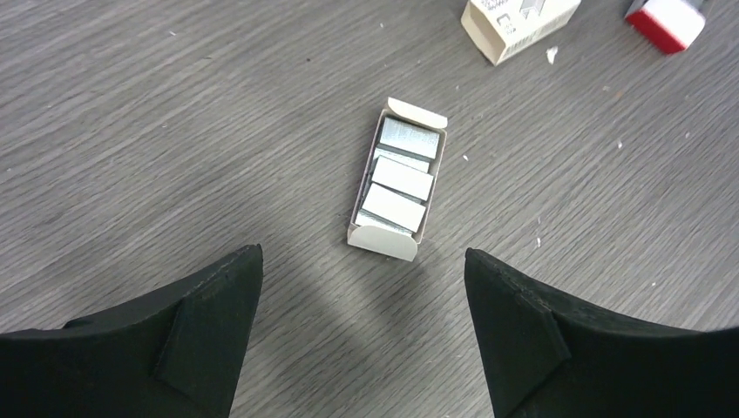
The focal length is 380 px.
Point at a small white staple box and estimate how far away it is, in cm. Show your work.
Position in the image: (389, 241)
Edges: (379, 252), (419, 108)
Size in pixels = √((419 - 379)² + (252 - 108)²) = 149 px
True size ≈ 6.7 cm
Depth = focal length · true size / size in pixels = 380 · 6.7 / 149 = 17.1 cm
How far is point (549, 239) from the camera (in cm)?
19.0
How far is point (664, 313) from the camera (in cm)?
19.9
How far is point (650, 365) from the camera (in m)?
0.05
